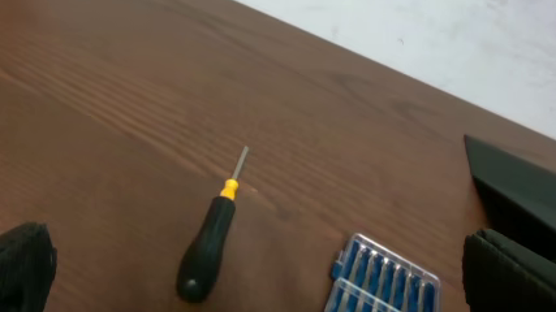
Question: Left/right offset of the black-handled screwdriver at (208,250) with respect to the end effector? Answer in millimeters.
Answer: Left by 32 mm.

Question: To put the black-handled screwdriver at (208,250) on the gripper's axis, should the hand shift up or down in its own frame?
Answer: Down.

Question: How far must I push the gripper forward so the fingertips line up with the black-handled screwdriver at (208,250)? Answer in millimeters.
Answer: 124 mm.

